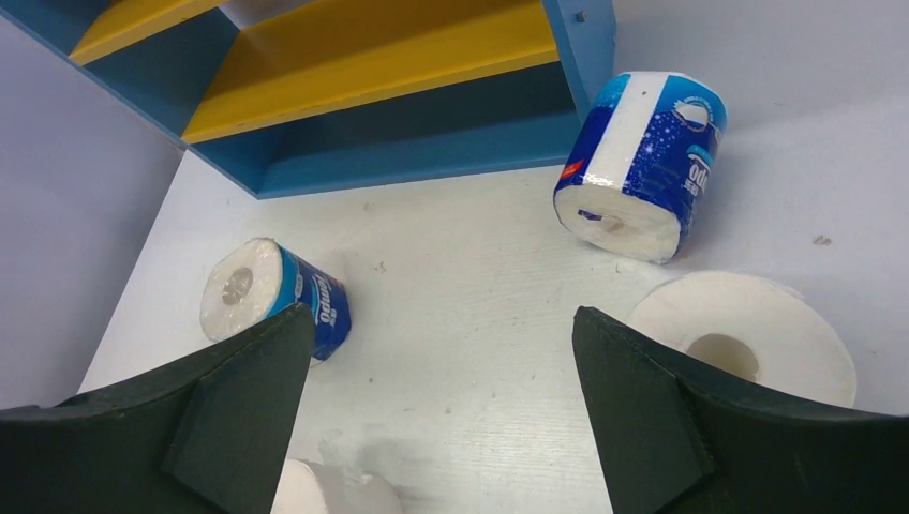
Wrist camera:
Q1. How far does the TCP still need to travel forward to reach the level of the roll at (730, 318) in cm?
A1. 5.4 cm.

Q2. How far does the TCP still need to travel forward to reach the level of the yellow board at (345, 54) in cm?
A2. 40.5 cm.

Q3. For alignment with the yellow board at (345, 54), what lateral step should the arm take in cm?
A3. Left 10.9 cm.

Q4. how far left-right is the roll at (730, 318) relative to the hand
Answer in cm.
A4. Right 15.6 cm.

